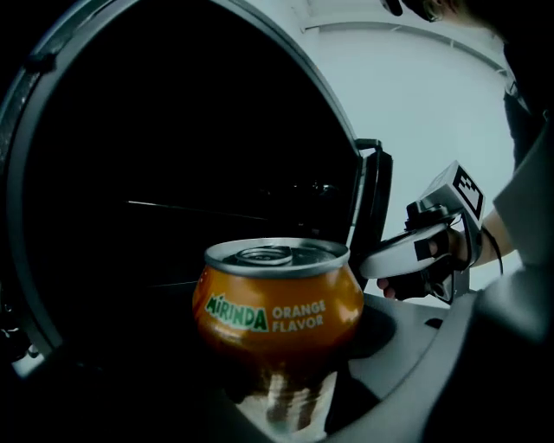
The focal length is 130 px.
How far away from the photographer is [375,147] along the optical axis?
196 mm

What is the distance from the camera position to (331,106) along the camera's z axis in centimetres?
11.3

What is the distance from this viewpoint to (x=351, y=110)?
19.25 inches

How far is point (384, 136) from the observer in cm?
42.9

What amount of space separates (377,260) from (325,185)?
16.9 cm

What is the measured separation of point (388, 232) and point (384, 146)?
38.0 cm

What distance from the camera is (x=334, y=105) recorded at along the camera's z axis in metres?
0.117

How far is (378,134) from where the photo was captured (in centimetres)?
44.4

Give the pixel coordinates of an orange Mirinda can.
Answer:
(275, 298)

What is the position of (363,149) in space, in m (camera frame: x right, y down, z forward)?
(0.169, -0.143, 0.211)

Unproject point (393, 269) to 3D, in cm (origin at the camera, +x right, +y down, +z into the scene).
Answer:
(10.6, 4.4, 9.2)

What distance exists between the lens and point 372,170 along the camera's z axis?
0.676 ft

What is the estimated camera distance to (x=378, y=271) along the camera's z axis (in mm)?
100
